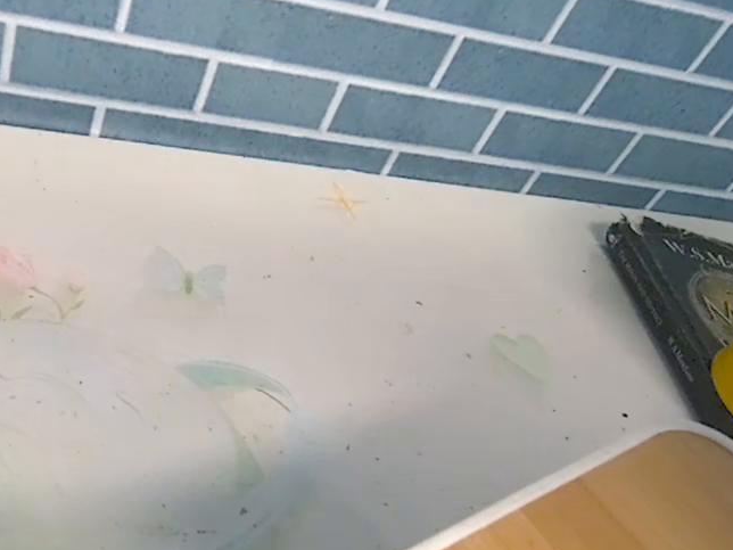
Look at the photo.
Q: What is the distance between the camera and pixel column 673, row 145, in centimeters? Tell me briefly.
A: 68.2cm.
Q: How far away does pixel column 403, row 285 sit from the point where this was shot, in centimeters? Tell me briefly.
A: It's about 46.6cm away.
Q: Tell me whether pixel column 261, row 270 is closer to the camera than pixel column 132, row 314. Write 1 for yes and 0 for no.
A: 0
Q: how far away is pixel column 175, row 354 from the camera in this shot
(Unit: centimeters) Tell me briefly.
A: 34.6cm, roughly.
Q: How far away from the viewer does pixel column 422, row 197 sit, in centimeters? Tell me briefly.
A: Pixel column 422, row 197 sits about 54.6cm away.
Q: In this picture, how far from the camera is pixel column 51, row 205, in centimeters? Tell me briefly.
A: Its depth is about 37.8cm.
